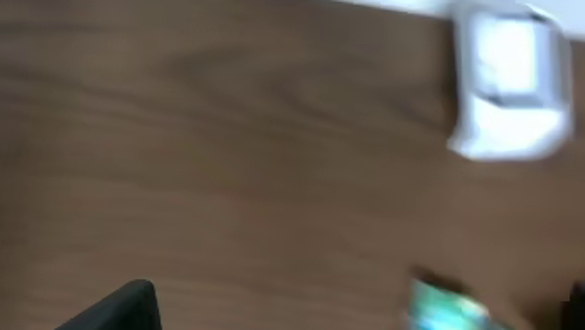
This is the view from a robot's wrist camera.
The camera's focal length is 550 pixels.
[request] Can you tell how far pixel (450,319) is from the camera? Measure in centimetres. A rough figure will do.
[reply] 44 centimetres
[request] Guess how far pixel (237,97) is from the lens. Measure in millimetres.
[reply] 492 millimetres
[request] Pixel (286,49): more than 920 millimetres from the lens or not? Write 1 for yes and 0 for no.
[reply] 0
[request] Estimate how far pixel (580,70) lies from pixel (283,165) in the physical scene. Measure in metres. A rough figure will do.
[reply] 0.33 metres
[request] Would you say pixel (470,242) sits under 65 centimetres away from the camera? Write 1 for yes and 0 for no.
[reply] 1
